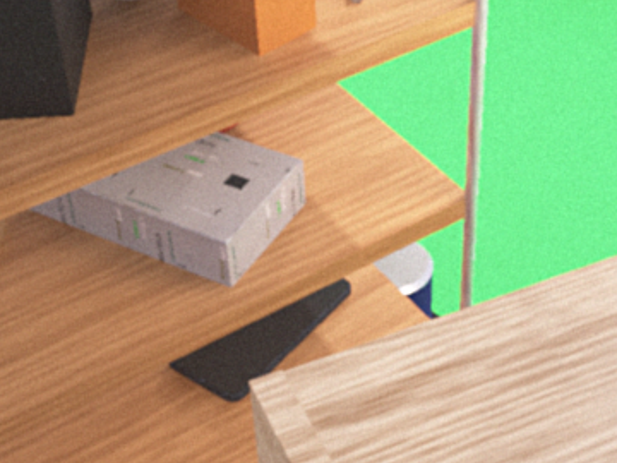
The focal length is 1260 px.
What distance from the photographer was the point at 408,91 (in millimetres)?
2488

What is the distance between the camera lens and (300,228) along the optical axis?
2.613 ft

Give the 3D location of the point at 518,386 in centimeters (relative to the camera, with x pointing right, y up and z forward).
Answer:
(6.4, -4.7, 38.2)

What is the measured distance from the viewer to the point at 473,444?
36.6cm

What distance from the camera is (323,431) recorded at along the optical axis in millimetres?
373

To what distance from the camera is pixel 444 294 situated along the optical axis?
81.28 inches

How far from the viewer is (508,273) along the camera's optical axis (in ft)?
6.87

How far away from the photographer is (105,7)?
2.375 ft

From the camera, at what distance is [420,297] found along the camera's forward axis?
3.458 ft

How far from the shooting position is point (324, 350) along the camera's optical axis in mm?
919
